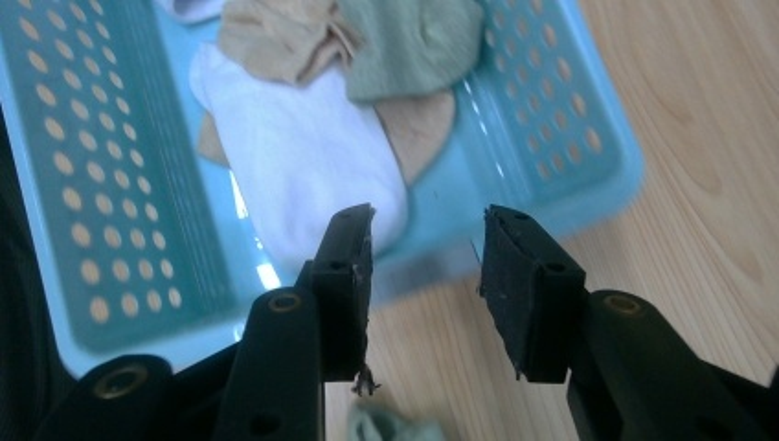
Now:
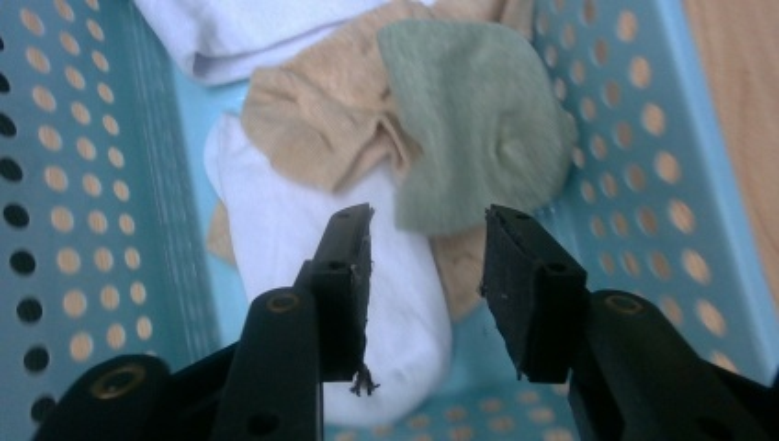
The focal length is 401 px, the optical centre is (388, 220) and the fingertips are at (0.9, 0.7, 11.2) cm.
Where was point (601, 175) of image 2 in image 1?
[506, 42]
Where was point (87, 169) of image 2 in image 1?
[99, 102]
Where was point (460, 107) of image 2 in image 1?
[389, 3]
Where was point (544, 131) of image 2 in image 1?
[454, 8]
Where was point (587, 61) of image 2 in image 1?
out of view
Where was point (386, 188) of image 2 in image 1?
[340, 80]
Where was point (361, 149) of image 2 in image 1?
[316, 48]
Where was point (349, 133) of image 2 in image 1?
[305, 36]
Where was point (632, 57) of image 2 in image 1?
out of view
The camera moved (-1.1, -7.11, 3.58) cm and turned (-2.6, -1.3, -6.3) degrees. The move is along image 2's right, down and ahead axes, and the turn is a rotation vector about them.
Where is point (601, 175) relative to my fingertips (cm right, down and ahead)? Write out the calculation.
Match in image 1: (506, 42)
Lens distortion: small
Corrected for the turn = (506, 42) rotated by (2.6, 1.3, 6.3) degrees = (539, 33)
Shift in y = 33 - 175 = -142 px
Pixels from centre = 33 - 220 = -187 px
Depth = (focal length × move down - pixels from centre × move ahead) / shift = (401 × (-7.11) - (-187) × 3.58) / (-142) = (-2851.11 - (-669.46)) / (-142) = -2181.65 / (-142) = 15.4 cm
Right of the camera = (x - centre x) × depth / focal length = (601 - 388) × 15.4 / 401 = 8.2 cm
Down from the camera = (y - centre y) × depth / focal length = (175 - 220) × 15.4 / 401 = -1.7 cm
Offset = (right, down, depth) - fingertips = (8.2, -1.7, 15.4) - (0.9, 0.7, 11.2) = (7.3, -2.4, 4.2) cm
Is that point where the fingertips would close? no
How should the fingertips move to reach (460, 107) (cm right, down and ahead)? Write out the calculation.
Match in image 1: (389, 3)
Lens distortion: small
Corrected for the turn = (389, 3) rotated by (2.6, 1.3, 6.3) degrees = (424, -19)
Shift in y = -19 - 107 = -126 px
Pixels from centre = -19 - 220 = -239 px
Depth = (focal length × move down - pixels from centre × move ahead) / shift = (401 × (-7.11) - (-239) × 3.58) / (-126) = (-2851.11 - (-855.62)) / (-126) = -1995.49 / (-126) = 15.8 cm
Right of the camera = (x - centre x) × depth / focal length = (460 - 388) × 15.8 / 401 = 2.8 cm
Down from the camera = (y - centre y) × depth / focal length = (107 - 220) × 15.8 / 401 = -4.5 cm
Offset = (right, down, depth) - fingertips = (2.8, -4.5, 15.8) - (0.9, 0.7, 11.2) = (1.9, -5.2, 4.6) cm
Is that point where the fingertips would close? no
